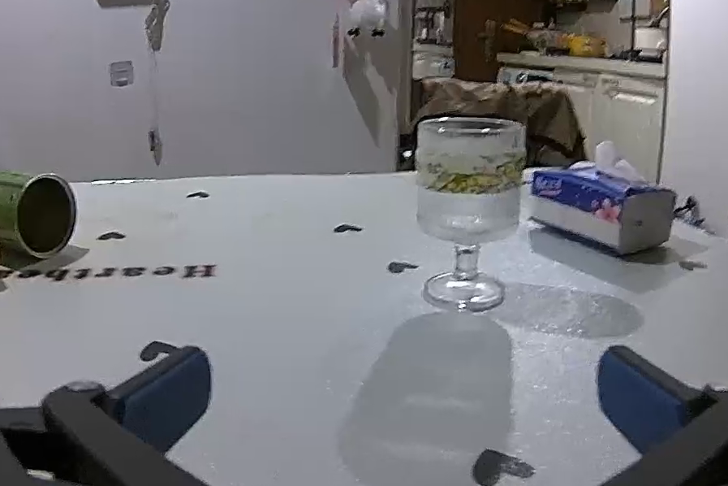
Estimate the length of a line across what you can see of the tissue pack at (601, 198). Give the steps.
Physical size: about 7.1 cm
Edges: (586, 240), (613, 168)
Size in the image = sqrt((613 - 586)^2 + (240 - 168)^2) = 77 px
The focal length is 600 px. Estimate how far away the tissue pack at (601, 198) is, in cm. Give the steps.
Depth = focal length * physical size / size in the image = 600 * 7.1 / 77 = 55.3 cm
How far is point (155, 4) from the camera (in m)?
1.237
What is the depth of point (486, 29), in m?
3.600
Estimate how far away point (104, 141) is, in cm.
128.1
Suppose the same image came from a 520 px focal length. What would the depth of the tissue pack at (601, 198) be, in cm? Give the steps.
Depth = focal length * physical size / size in the image = 520 * 7.1 / 77 = 47.9 cm
